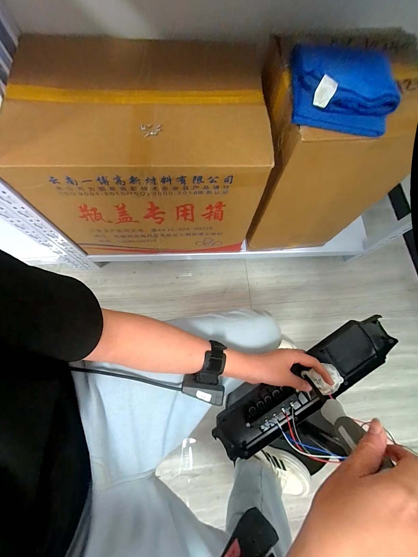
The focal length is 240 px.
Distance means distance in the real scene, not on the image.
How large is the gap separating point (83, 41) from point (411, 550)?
1.02m

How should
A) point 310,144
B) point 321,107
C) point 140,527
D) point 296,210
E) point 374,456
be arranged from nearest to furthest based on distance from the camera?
point 374,456 → point 140,527 → point 321,107 → point 310,144 → point 296,210

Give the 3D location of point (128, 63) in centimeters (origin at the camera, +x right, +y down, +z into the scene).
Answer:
(-21.5, -57.1, 63.2)

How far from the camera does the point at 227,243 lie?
33.06 inches

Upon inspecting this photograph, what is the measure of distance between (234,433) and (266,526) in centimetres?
21.9

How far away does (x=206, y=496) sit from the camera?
31.45 inches

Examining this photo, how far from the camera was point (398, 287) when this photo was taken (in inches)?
44.29

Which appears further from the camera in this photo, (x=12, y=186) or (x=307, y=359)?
(x=12, y=186)

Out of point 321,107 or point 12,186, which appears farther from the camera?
point 12,186

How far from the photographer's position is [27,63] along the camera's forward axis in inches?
24.79

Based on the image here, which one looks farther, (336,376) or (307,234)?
(307,234)

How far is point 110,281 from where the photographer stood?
1040 millimetres

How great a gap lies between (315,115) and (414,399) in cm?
113.6

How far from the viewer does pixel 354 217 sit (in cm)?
75.1

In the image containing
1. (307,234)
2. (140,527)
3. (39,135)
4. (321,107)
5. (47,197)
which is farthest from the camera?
(307,234)

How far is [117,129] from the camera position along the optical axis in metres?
0.51

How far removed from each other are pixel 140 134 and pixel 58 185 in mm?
214

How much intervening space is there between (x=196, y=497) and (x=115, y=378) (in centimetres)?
72.0

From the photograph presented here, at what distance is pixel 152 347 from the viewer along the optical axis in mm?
357

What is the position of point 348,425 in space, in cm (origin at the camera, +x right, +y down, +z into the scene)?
(16.3, 17.2, 27.8)

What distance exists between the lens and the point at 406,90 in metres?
0.48

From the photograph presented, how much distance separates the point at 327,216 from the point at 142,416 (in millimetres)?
732

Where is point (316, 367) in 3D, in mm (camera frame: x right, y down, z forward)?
(183, 151, 403)
